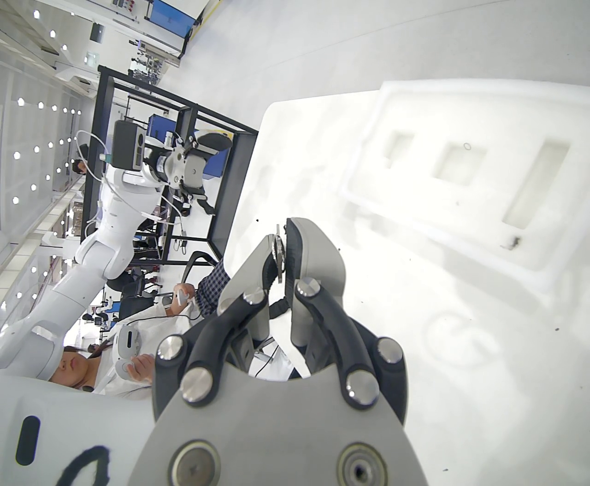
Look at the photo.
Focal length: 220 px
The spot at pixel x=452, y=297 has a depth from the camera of 29 cm.
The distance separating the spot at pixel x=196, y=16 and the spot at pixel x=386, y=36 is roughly 494 cm.
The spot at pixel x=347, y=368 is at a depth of 6 cm.
